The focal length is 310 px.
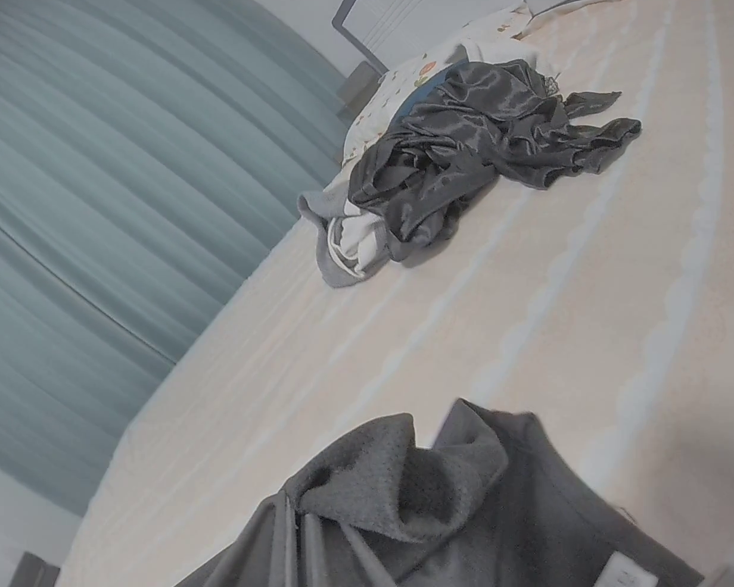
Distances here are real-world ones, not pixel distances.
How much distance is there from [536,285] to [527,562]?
16.0 cm

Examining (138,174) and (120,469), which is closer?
(120,469)

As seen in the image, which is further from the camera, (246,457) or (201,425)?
(201,425)

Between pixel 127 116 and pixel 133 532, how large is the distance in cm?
166.8

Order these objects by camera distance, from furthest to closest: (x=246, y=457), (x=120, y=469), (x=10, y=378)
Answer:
1. (x=10, y=378)
2. (x=120, y=469)
3. (x=246, y=457)

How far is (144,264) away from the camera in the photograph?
4.133 feet

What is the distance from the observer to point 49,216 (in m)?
1.003

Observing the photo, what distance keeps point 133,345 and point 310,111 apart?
1533 mm

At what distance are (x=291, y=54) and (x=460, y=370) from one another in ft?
5.802

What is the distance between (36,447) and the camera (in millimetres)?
1068

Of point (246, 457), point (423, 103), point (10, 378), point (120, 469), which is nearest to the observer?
point (246, 457)

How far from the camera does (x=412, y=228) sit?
30.7 centimetres

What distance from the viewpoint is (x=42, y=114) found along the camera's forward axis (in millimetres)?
879

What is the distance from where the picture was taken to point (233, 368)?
50.1 cm

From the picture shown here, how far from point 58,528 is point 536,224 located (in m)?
2.843

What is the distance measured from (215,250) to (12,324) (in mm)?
1268

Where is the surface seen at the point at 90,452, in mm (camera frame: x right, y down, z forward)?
(-1685, 973, 1249)

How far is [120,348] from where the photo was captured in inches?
49.88

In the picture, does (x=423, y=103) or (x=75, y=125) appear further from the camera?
(x=75, y=125)

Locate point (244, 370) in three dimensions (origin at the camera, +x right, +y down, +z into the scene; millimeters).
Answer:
(-194, 122, 458)

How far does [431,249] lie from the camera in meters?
0.324

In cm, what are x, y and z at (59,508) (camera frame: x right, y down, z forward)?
(-212.4, 151.4, 114.4)

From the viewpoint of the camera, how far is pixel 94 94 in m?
0.991
